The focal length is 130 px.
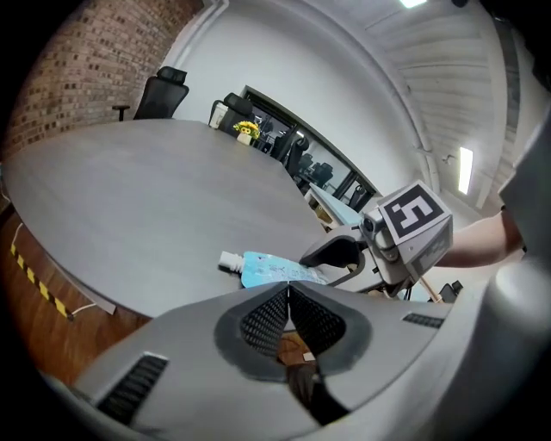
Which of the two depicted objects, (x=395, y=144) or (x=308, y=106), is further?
(x=395, y=144)

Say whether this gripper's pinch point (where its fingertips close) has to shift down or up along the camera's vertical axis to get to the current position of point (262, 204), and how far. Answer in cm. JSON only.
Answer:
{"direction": "up", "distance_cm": 7.8}

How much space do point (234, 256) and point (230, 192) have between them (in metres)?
0.171

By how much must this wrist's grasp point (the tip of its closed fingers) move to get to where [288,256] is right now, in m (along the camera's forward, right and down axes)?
(0.101, -0.005, 0.016)

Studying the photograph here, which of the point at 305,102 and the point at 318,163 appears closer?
the point at 305,102

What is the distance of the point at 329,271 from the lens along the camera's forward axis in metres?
0.245

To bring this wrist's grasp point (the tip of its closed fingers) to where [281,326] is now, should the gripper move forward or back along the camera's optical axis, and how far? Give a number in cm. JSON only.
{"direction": "back", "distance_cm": 2.9}

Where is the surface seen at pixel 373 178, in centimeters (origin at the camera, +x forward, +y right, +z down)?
(237.1, 179.7, -75.4)

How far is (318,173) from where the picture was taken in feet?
7.963

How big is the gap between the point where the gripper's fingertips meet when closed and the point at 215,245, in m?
0.106

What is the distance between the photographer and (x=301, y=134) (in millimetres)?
1917

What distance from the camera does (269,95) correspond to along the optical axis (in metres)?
1.330

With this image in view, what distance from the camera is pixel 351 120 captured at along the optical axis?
1.665 metres

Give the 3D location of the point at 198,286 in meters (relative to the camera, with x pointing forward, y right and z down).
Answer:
(0.101, -0.085, 0.069)

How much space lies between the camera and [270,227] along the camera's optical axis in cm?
24.9

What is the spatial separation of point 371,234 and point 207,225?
220mm

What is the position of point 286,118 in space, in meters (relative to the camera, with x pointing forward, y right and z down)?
(1.722, -0.012, -1.480)

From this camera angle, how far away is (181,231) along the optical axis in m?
0.132

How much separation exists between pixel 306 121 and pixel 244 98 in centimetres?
95.7

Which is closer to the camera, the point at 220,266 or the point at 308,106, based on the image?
the point at 220,266

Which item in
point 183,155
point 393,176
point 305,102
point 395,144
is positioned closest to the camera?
point 183,155

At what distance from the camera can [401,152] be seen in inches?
83.22

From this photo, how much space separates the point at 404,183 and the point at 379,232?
3920 millimetres

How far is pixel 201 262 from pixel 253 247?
76mm

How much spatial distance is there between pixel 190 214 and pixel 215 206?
0.049 m

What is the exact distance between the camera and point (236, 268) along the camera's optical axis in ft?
0.447

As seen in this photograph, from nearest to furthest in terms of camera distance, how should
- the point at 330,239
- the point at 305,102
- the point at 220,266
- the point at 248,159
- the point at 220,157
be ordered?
the point at 220,266, the point at 330,239, the point at 220,157, the point at 248,159, the point at 305,102
